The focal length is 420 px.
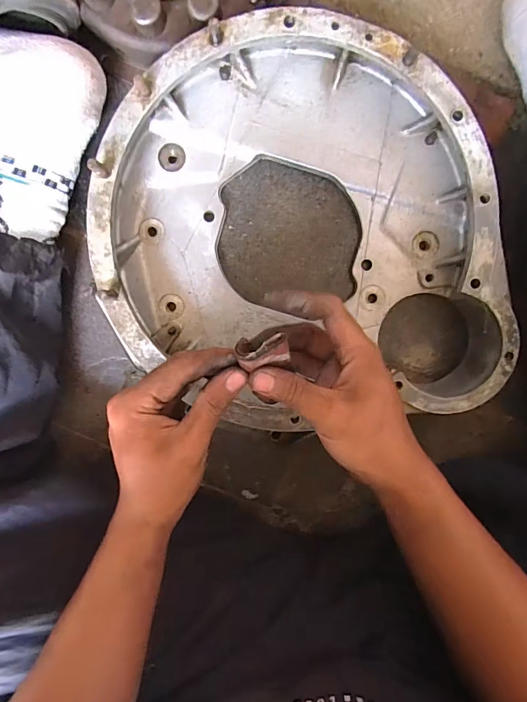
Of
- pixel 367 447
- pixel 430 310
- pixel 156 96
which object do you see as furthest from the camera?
pixel 430 310

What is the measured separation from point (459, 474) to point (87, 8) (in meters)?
0.523

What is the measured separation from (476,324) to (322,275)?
165 mm

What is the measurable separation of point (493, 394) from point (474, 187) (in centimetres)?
18.2

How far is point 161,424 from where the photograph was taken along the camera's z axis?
280 millimetres

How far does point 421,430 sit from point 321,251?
22.8 centimetres

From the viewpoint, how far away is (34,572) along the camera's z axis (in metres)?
0.397

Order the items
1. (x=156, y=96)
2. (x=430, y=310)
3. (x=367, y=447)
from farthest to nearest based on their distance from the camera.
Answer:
(x=430, y=310) → (x=156, y=96) → (x=367, y=447)

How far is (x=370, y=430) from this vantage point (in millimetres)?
272

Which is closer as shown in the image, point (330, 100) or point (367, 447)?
point (367, 447)

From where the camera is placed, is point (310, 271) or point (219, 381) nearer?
point (219, 381)

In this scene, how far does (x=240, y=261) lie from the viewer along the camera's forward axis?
1.423 feet

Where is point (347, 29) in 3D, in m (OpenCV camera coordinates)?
(0.069, -0.261, 0.341)

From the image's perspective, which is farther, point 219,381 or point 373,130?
point 373,130

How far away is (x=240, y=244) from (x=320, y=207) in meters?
0.090

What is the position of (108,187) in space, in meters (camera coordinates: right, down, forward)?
(-0.133, -0.140, 0.358)

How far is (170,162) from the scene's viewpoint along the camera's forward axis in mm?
409

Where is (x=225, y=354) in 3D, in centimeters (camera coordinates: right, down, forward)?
(-2.6, 0.3, 28.3)

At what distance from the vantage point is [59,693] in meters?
0.280

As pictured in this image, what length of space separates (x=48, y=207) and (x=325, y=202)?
262 millimetres

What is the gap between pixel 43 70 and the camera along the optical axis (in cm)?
34.7

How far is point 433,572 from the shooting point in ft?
0.958

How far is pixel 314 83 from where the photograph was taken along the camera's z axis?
1.287ft
